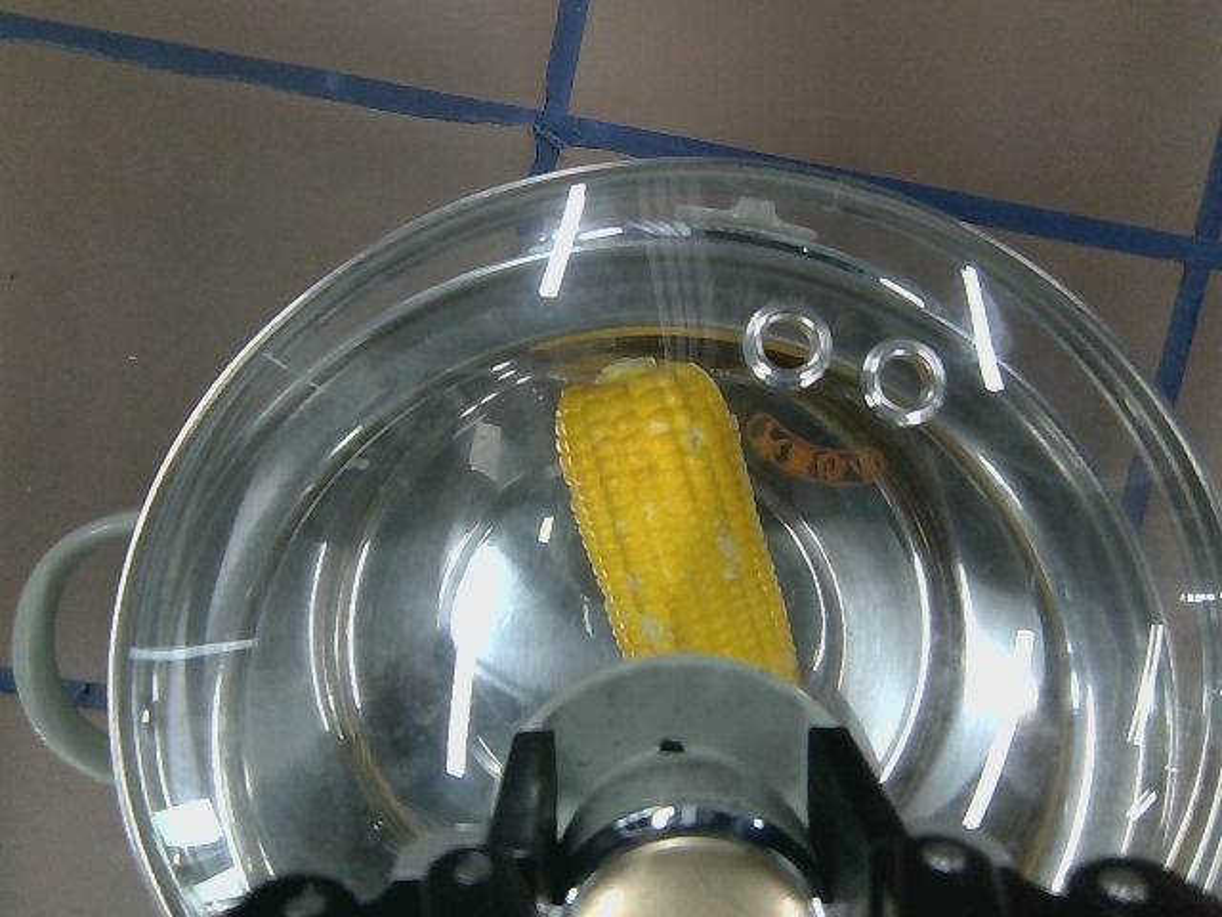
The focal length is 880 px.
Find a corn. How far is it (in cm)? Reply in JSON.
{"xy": [646, 438], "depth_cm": 23.0}
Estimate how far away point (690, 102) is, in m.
0.313
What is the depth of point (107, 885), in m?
0.347
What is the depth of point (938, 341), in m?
0.209
